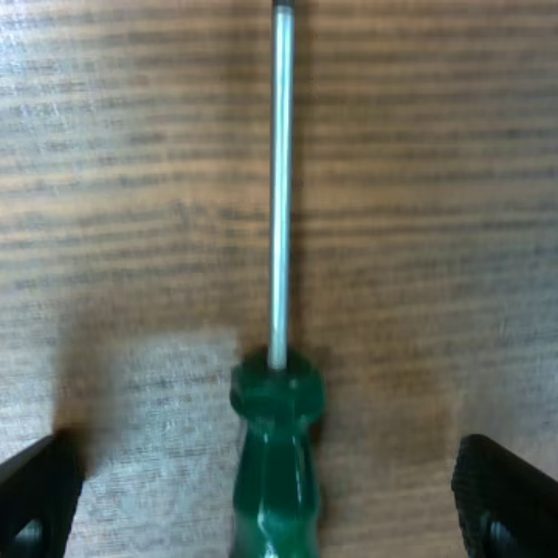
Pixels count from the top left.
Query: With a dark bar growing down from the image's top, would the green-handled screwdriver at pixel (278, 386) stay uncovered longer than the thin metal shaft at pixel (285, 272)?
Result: yes
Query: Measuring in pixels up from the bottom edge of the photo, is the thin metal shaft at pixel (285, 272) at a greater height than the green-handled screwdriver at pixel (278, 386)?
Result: yes
